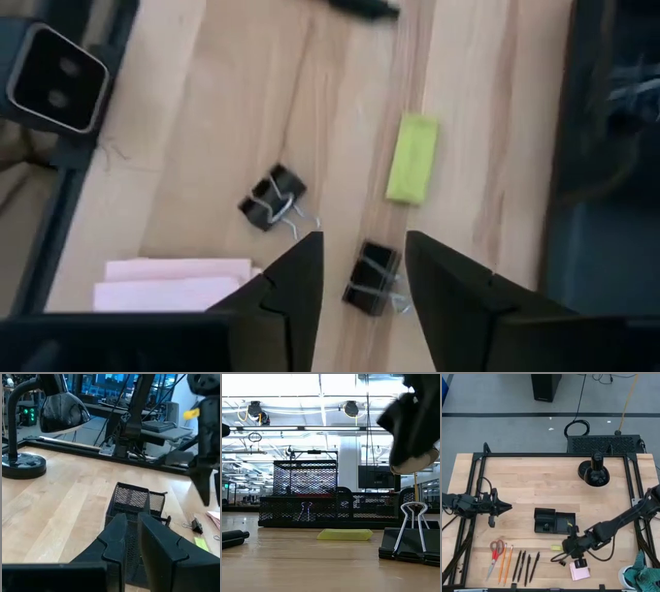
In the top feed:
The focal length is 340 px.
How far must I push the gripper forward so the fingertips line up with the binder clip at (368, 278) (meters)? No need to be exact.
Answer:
0.04 meters
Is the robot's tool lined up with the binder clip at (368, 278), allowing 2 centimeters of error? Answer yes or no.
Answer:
no
